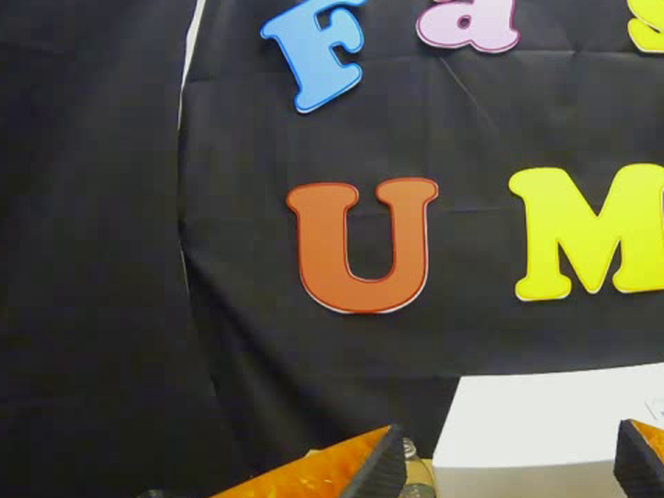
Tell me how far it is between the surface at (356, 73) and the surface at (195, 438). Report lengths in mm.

approx. 934mm

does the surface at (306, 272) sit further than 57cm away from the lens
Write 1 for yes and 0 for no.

1

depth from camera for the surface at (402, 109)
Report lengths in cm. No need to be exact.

approx. 85cm

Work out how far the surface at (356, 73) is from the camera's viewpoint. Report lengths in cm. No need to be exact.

approx. 87cm

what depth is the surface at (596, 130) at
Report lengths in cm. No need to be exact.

approx. 72cm

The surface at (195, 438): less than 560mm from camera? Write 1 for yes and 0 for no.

0

